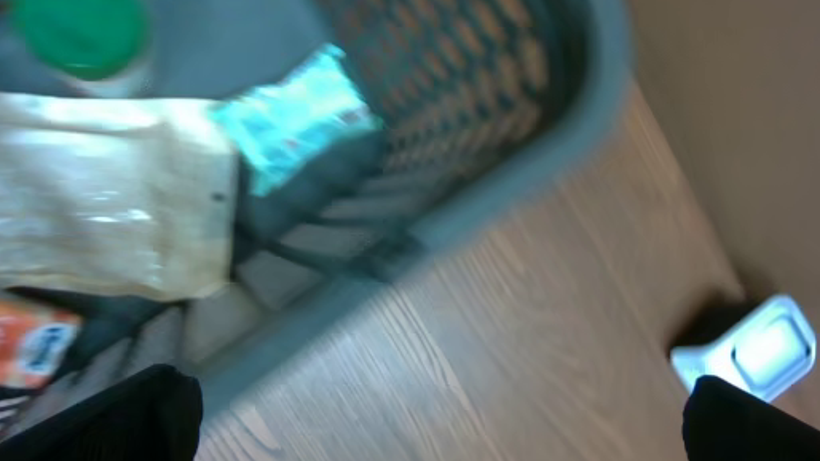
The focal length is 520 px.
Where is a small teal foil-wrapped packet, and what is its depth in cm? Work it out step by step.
Position in the image: (294, 115)
Edges: (240, 150), (355, 87)
Span in pixels = sqrt((355 - 240)**2 + (150 - 87)**2) = 131 px
Actual span ~ 10.9 cm
Distance = focal length * actual span / span in pixels = 520 * 10.9 / 131 = 43.3 cm
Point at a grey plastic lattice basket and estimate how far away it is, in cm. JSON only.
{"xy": [471, 13], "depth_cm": 30.2}
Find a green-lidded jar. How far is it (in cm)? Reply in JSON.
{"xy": [77, 13], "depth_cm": 30.5}
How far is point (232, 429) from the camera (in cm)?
42.3
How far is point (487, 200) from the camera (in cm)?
21.1
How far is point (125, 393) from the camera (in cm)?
7.9
